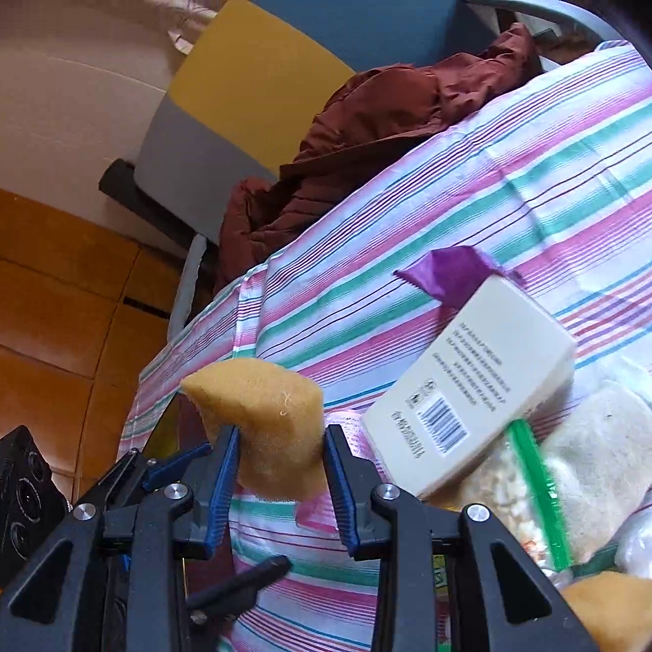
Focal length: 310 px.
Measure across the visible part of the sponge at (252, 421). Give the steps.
Actual span ≈ 6.0 cm
Edge pixels: (250, 358), (256, 494)
Span in pixels = sqrt((256 - 250)^2 + (494 - 358)^2) = 136 px
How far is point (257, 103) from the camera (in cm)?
59.8
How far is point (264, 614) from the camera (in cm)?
19.5
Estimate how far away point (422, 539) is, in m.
0.055
